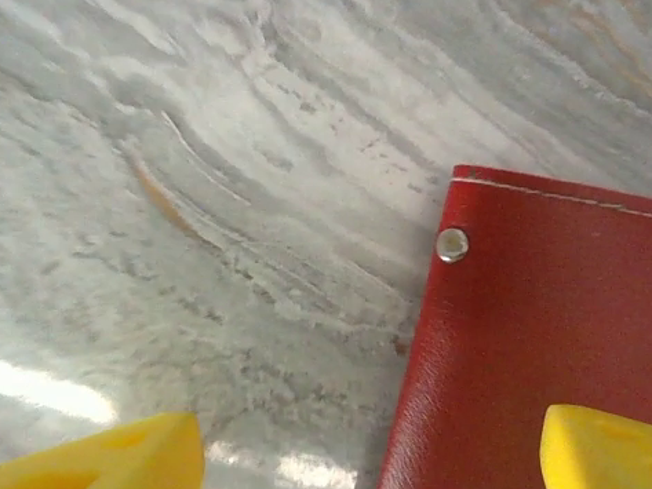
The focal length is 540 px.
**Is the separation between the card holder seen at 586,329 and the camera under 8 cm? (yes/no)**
no

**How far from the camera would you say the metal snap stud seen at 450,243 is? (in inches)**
It's about 4.1 in away.

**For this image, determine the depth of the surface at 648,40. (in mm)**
114 mm or so.

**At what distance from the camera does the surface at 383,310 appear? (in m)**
Close to 0.116 m.

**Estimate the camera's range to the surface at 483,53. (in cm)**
Roughly 11.1 cm from the viewpoint.

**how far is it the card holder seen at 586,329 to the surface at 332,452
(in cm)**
I get 6.0 cm.

